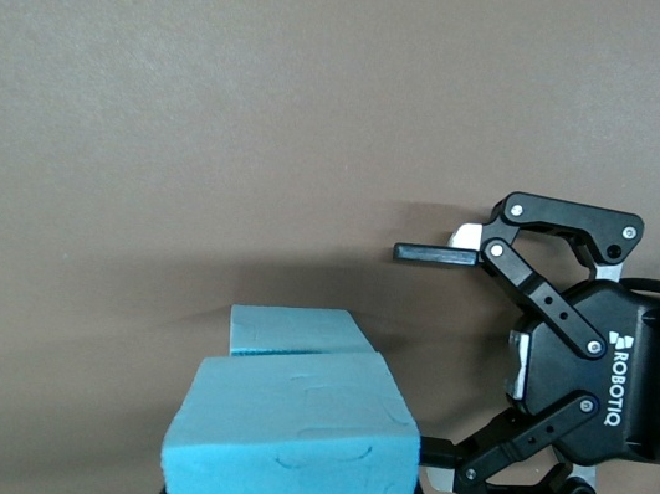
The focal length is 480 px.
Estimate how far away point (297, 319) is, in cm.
22.5
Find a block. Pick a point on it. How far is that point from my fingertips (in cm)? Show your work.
Where the fingertips would meet: at (296, 485), depth ≈ 16.4 cm
Block: at (291, 452), depth ≈ 11.5 cm
Forward = object depth − fingertip depth = 11.5 − 16.4 = -4.9 cm
Right of the fingertips ≈ 0.2 cm
Down from the fingertips ≈ -2.7 cm
Straight-line distance = √(forward² + right² + down²) = √((-4.9)² + 0.2² + (-2.7)²) = 5.6 cm
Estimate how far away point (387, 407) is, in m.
0.13
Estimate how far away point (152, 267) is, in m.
0.23
